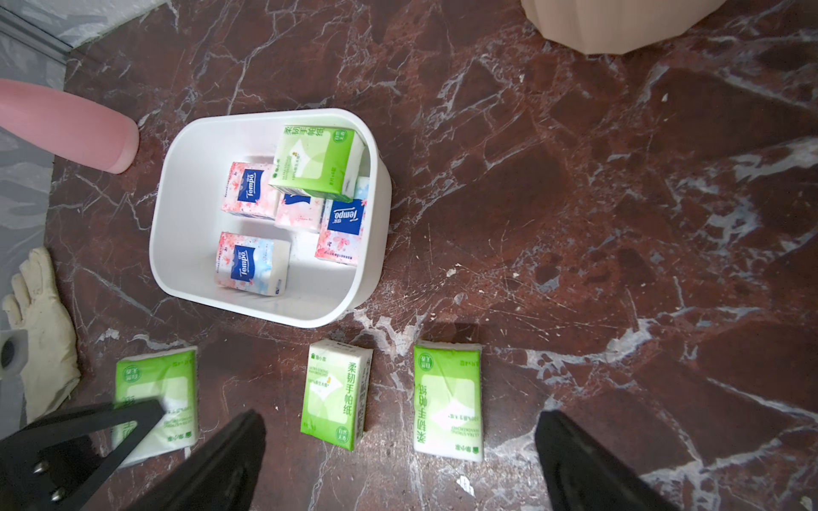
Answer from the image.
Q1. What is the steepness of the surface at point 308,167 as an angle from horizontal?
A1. 4°

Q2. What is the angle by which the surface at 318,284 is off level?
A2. 7°

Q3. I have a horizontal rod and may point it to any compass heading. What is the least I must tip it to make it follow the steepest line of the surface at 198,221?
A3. 86°

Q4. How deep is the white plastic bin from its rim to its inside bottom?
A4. 6.3 cm

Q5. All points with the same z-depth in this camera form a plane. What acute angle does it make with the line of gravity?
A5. 71°

